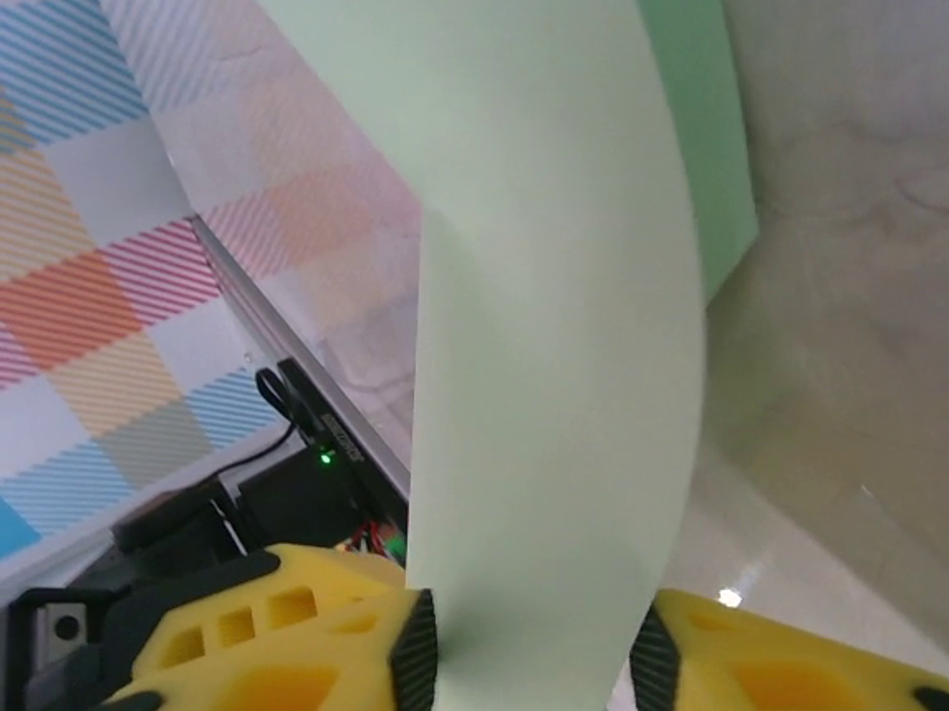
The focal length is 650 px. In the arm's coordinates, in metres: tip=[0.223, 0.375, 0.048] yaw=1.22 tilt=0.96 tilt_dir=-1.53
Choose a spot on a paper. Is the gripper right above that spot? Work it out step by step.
Paper: pixel (583, 310)
Going straight down, the gripper lands at: (560, 600)
Gap right in the image ≈ -0.016 m (measured parallel to the ground, though from here the point appears right of the landing spot)
Gap up in the image ≈ 0.037 m
Image right, in the arm's axes = (cos(yaw), sin(yaw)) = (cos(1.22), sin(1.22)) = (0.344, 0.939)
Image up, in the arm's axes = (-sin(yaw), cos(yaw)) = (-0.939, 0.344)
Move = gap right · image right + gap up · image up = -0.016 · (0.344, 0.939) + 0.037 · (-0.939, 0.344) = (-0.040, -0.002) m
Target = tip + move = (0.223, 0.375) + (-0.040, -0.002) = (0.183, 0.373) m
Distance to move = √((-0.040)² + (-0.002)²) = 0.040 m
Lined up (within 0.02 m)? 0.040 ≥ 0.02, so no
